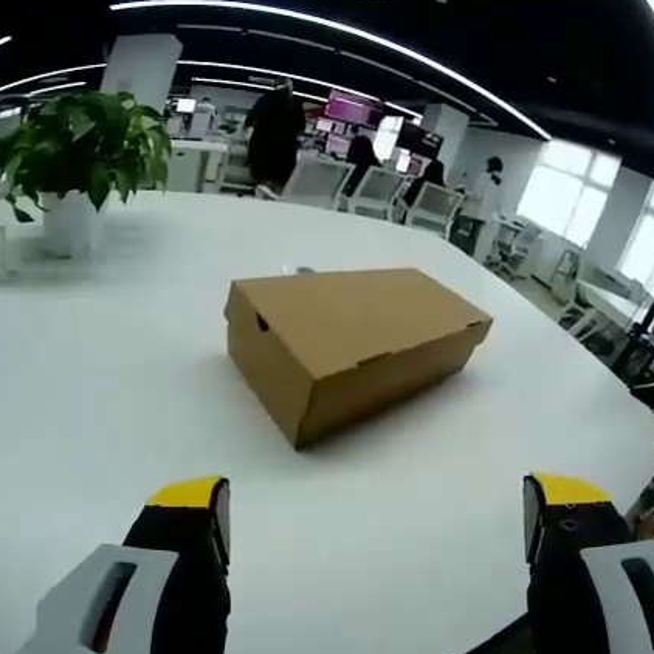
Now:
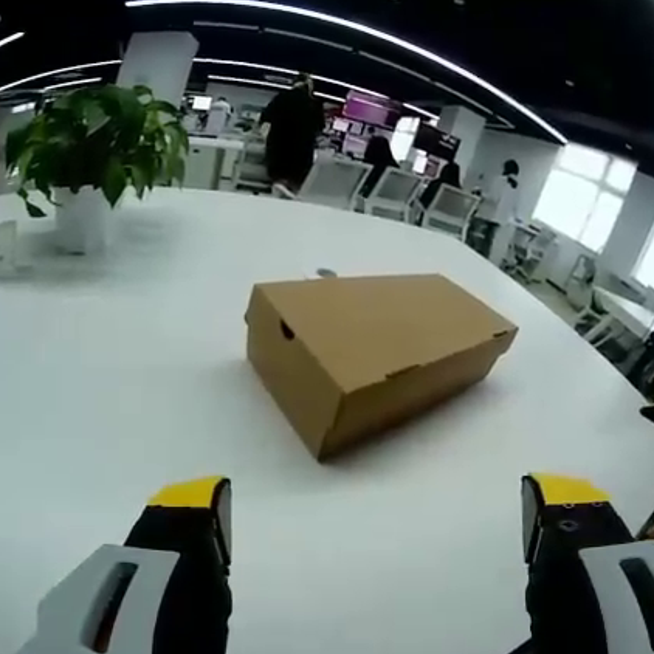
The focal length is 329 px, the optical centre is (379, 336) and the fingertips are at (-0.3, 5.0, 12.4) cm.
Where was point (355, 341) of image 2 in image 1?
[328, 332]
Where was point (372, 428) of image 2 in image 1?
[350, 417]
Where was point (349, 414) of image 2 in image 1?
[322, 401]
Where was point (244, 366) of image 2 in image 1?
[224, 360]
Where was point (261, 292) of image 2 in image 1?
[238, 287]
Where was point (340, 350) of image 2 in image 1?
[314, 340]
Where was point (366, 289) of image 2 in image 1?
[342, 283]
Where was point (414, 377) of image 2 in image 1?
[390, 366]
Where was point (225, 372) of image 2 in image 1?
[207, 367]
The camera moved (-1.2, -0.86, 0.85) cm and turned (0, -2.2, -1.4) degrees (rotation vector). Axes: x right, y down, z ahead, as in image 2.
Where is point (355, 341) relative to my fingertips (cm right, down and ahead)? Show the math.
Same point in image 1: (328, 332)
Lens distortion: small
Without the rotation = (328, 332) rotated by (0, 2.2, 1.4) degrees = (341, 331)
Parallax in x = 341 − 355 = -14 px
Pixels from centre = 341 − 379 = -38 px
Depth = (focal length × move right − pixels from centre × move ahead) / parallax = (329 × (-1.2) − (-38) × 0.85) / (-14) = (-394.8 − (-32.3)) / (-14) = -362.5 / (-14) = 25.9 cm
Right of the camera = (x − centre x) × depth / focal length = (355 − 379) × 25.9 / 329 = -1.9 cm
Down from the camera = (y − centre y) × depth / focal length = (341 − 336) × 25.9 / 329 = 0.4 cm
From the fingertips = (right, down, depth) − fingertips = (-1.9, 0.4, 25.9) − (-0.3, 5.0, 12.4) = (-1.6, -4.6, 13.5) cm
Would the fingertips close on that exact spot? no
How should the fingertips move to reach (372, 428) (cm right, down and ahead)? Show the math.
Same point in image 1: (350, 417)
Lens distortion: too large to triangulate
Depth ≈ 29.2 cm
Right of the camera ≈ -0.6 cm
Down from the camera ≈ 8.4 cm
From the fingertips = (right, down, depth) − fingertips = (-0.6, 8.4, 29.2) − (-0.3, 5.0, 12.4) = (-0.3, 3.4, 16.8) cm
Would the fingertips close on that exact spot? no
